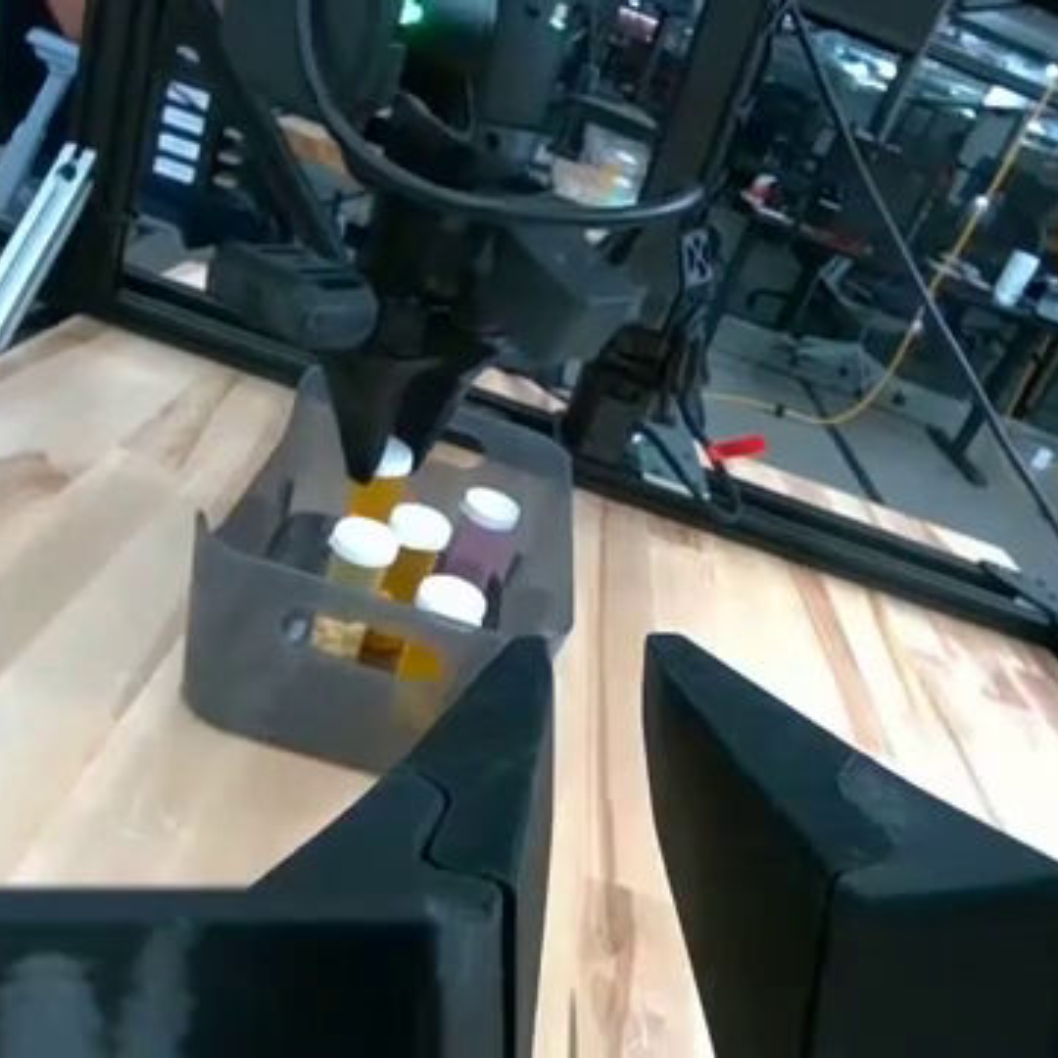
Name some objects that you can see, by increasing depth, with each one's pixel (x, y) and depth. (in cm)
- gray plastic bin: [251, 671], 34.1 cm
- office chair: [856, 298], 462.1 cm

